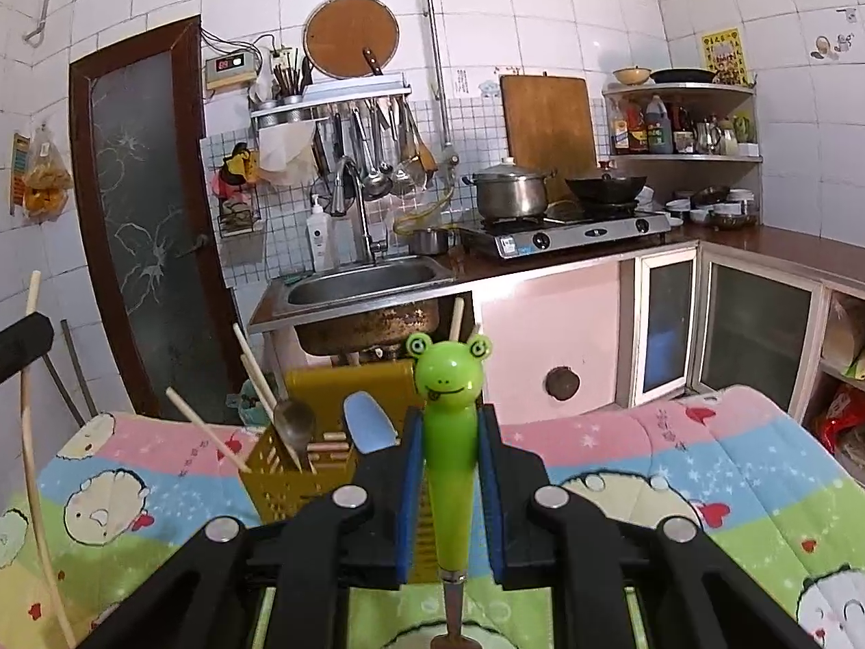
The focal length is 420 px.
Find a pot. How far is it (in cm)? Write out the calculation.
Pixel: (508, 192)
Endpoints: (476, 191), (545, 185)
Apparent size = √((545 - 476)² + (191 - 185)²) = 69 px
True size ≈ 23.1 cm
Depth = focal length × true size / apparent size = 420 × 23.1 / 69 = 140.6 cm
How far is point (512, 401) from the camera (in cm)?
138.5
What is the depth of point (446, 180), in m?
1.593
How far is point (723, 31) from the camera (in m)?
1.384
